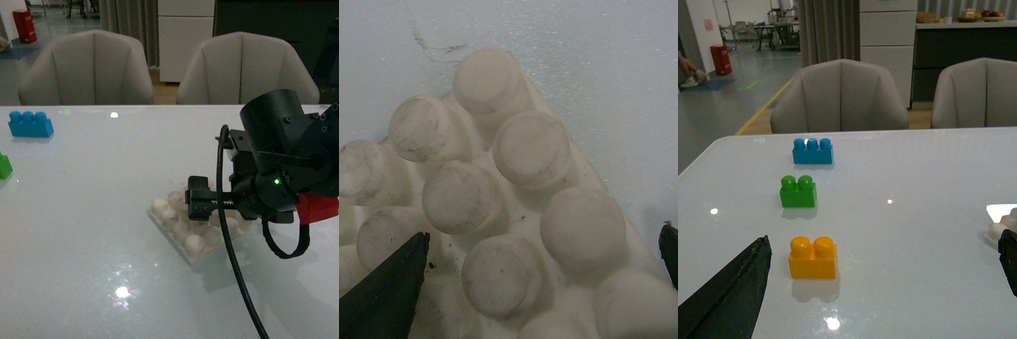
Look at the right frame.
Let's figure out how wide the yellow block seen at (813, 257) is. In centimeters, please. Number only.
6.6
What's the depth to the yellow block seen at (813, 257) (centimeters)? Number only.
38.8
